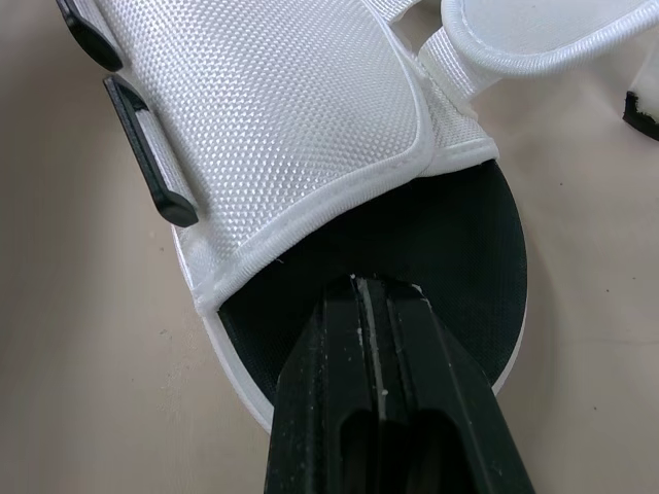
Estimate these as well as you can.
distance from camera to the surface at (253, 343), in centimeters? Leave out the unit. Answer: 9.2
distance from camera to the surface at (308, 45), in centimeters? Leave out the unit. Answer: 9.9
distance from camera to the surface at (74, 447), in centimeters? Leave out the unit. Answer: 9.0
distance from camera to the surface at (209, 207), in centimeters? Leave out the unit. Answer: 8.5
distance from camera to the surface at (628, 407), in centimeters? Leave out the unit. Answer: 10.6
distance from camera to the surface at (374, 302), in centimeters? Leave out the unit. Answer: 7.2
